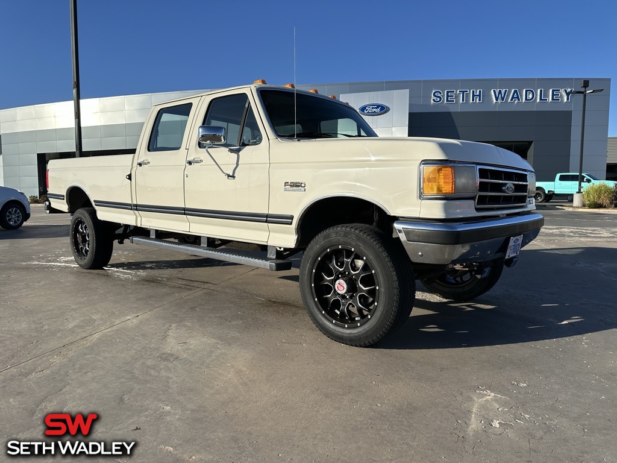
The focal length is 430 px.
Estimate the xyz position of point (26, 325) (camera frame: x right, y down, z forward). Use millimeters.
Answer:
(-2391, 793, 3658)

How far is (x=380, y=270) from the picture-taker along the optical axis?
2973 mm

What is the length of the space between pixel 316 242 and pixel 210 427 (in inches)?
62.5

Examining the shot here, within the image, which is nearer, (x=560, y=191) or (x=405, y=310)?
(x=405, y=310)

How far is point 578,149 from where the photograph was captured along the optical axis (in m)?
28.6

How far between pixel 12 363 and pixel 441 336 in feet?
10.2

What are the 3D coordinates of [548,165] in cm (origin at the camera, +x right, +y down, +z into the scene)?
(1620, -446, 2922)

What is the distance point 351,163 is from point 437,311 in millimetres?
1868

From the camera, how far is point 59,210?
6.40 metres

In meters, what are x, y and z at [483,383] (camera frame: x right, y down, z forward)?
(1.08, 0.93, 2.66)

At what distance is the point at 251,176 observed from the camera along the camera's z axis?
3.88m

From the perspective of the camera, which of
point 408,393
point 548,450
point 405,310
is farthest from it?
point 405,310

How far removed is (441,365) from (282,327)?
53.0 inches

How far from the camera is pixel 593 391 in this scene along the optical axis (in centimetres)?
257

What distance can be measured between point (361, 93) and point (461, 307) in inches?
926

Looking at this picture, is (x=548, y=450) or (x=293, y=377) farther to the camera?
(x=293, y=377)

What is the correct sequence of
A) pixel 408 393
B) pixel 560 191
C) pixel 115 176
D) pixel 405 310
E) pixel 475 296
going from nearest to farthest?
pixel 408 393 < pixel 405 310 < pixel 475 296 < pixel 115 176 < pixel 560 191

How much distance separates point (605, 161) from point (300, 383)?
33278 mm

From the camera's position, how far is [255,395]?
2471 millimetres

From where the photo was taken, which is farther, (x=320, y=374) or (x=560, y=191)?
(x=560, y=191)

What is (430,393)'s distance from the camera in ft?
8.27

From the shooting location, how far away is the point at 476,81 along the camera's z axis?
28.3 m

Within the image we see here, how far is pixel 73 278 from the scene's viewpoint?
5414 mm
